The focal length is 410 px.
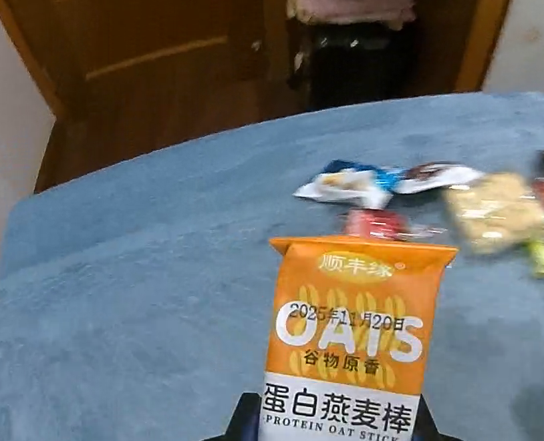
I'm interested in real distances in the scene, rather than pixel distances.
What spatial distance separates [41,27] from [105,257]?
48.89 inches

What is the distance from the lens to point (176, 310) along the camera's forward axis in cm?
30.6

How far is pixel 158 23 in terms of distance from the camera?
1242 millimetres

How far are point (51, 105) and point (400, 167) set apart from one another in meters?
1.47

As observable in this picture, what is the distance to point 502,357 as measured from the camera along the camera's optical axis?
25.4 cm

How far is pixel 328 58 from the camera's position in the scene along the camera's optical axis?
993mm

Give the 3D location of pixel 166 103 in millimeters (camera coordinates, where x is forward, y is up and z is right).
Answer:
(1463, 444, -394)

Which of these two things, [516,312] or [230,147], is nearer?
[516,312]

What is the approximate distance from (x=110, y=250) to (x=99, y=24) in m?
1.19

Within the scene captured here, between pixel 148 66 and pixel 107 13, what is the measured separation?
0.890 feet

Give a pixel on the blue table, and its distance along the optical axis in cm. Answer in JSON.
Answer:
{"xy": [127, 330], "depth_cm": 30.2}

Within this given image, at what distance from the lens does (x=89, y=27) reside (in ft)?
3.89

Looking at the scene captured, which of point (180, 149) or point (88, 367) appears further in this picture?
point (180, 149)

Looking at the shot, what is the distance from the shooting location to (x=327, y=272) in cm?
10.2

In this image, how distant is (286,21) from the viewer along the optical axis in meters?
1.27

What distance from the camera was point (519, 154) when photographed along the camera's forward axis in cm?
35.5

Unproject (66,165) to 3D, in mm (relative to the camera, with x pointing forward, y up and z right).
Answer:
(1372, 232, -751)

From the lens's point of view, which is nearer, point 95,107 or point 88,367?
point 88,367
